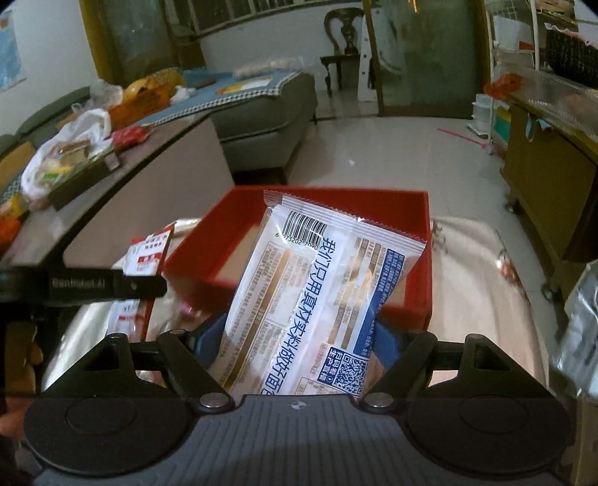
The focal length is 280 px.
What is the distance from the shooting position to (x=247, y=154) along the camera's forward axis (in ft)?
3.03

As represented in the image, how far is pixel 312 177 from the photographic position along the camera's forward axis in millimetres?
1127

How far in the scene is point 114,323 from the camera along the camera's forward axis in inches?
7.27

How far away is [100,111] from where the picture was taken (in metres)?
0.62

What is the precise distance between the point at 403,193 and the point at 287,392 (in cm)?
29.5

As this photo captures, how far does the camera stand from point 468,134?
124.0 cm

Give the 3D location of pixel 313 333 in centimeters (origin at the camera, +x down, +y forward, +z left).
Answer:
(3.6, 12.1, -0.7)

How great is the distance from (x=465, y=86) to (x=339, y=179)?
1212mm

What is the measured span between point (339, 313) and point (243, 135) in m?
0.89

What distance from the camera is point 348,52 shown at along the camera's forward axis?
7.408ft

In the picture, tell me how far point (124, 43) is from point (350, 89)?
2227 millimetres

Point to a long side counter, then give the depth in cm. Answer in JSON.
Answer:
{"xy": [123, 165], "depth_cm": 50.6}

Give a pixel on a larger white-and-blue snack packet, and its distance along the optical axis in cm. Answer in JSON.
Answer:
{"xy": [318, 299], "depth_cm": 12.7}

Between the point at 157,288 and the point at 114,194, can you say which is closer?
the point at 157,288

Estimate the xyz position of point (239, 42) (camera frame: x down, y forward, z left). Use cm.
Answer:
(-239.0, 244.9, 65.5)

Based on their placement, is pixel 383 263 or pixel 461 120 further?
pixel 461 120

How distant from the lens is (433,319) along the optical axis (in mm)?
265

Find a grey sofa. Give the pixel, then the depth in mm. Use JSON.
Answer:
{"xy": [262, 112], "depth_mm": 808}

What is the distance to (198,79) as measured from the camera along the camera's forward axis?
1427 mm
